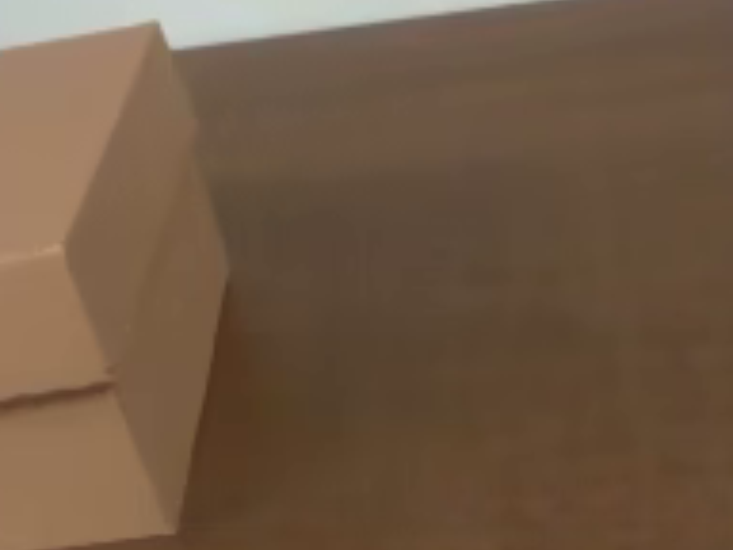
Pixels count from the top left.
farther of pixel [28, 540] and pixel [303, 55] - pixel [303, 55]
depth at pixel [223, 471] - 37.4 cm
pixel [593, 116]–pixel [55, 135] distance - 24.2 cm
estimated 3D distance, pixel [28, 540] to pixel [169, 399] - 5.5 cm
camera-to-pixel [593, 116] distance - 50.6 cm
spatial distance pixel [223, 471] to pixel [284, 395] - 3.5 cm
